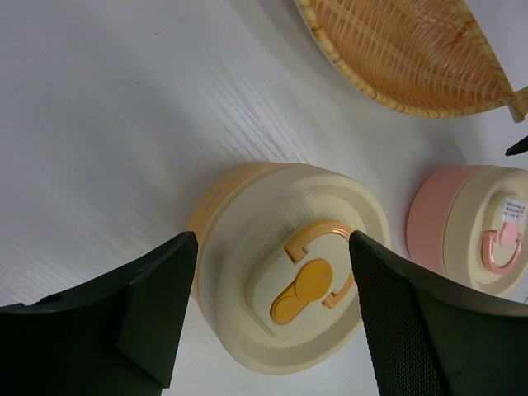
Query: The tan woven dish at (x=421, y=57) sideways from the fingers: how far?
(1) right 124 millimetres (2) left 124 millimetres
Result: (1) right 124 millimetres
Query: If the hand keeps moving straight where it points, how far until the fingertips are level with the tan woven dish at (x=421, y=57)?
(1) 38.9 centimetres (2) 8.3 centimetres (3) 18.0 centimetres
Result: (3) 18.0 centimetres
